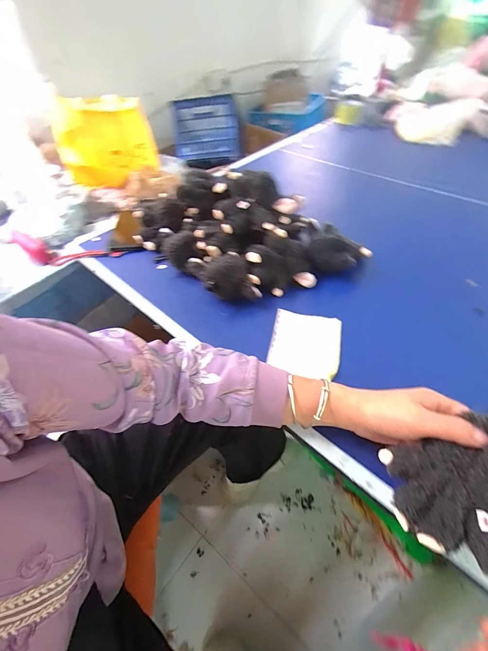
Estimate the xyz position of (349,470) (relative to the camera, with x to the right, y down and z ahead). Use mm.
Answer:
(122, 168, 342)

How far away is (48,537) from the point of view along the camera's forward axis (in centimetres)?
23.8

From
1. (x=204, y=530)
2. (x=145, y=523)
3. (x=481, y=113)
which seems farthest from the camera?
(x=481, y=113)

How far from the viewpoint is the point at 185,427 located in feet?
1.604

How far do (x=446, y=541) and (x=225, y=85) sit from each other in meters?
2.448

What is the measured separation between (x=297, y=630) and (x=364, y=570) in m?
0.194

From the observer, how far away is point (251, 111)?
1.806 metres

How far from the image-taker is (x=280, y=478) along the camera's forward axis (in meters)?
0.817

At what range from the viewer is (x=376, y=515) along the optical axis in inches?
29.49

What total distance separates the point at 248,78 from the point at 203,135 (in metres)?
0.886

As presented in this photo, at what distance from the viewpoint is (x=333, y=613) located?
2.145 feet

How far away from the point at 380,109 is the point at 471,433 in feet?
4.121

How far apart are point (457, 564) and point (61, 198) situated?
941 mm

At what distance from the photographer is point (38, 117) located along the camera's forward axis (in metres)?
0.877

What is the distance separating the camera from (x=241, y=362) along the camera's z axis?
361 mm

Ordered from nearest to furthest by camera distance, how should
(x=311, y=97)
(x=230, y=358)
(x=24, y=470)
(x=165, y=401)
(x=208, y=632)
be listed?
1. (x=24, y=470)
2. (x=165, y=401)
3. (x=230, y=358)
4. (x=208, y=632)
5. (x=311, y=97)

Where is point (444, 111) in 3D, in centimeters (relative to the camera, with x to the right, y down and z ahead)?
(68.0, -72.2, 99.5)

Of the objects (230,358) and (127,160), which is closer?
(230,358)

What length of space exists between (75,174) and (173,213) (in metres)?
0.382

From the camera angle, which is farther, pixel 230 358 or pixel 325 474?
pixel 325 474

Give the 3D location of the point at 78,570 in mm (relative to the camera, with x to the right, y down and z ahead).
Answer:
(-151, 224, 269)

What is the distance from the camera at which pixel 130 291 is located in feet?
1.854

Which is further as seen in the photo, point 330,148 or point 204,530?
point 330,148
